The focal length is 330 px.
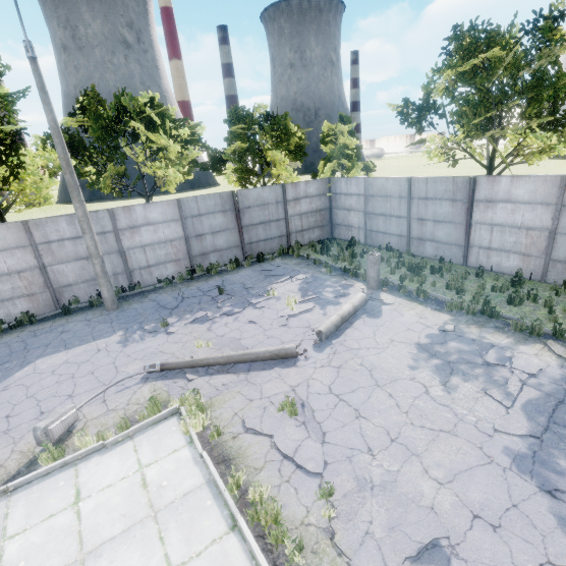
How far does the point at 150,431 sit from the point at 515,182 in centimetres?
1386

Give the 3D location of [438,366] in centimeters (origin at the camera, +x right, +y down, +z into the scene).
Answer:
(379, 205, 781)

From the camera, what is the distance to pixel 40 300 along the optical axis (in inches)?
524

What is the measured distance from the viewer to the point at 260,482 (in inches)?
215

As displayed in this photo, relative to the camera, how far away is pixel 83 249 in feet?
44.9

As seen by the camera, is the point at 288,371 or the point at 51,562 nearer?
the point at 51,562

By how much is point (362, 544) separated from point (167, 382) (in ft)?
18.9

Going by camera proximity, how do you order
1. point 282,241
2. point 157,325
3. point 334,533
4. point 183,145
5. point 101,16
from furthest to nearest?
point 101,16, point 183,145, point 282,241, point 157,325, point 334,533

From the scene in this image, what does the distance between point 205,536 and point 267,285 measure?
394 inches

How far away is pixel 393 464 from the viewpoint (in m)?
5.49

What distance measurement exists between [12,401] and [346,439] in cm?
824

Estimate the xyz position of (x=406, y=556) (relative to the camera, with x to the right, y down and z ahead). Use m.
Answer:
(1.63, 3.59, 4.18)

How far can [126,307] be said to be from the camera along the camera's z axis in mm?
13321

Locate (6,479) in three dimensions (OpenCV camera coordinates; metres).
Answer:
(-5.07, 3.63, 6.07)

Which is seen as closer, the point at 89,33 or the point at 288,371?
the point at 288,371

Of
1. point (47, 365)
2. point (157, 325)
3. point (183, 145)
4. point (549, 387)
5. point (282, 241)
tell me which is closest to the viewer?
point (549, 387)

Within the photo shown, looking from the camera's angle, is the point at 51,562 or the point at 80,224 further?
the point at 80,224

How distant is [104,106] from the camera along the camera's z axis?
62.4 feet

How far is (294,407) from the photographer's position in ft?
22.9

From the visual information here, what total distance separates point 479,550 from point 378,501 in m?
1.37

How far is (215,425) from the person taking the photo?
268 inches

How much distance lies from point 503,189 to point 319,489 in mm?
12322

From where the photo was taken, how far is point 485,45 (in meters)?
11.5
